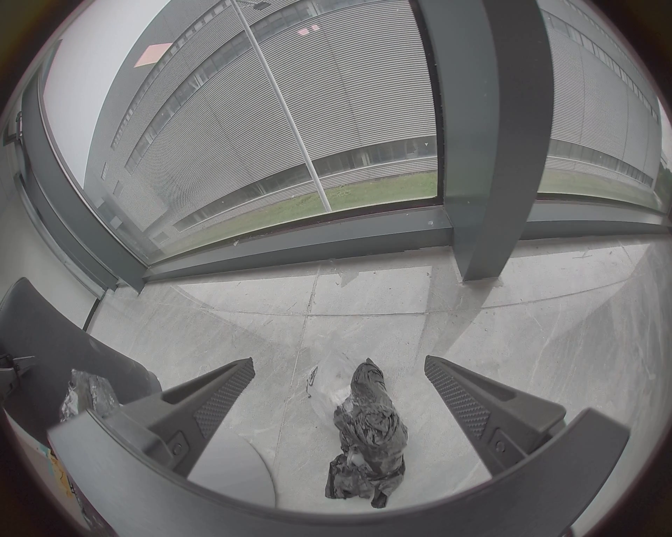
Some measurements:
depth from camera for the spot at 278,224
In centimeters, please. 42.8
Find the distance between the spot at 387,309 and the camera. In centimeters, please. 26.8
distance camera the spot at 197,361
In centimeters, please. 31.6
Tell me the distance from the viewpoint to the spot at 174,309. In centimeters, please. 46.8
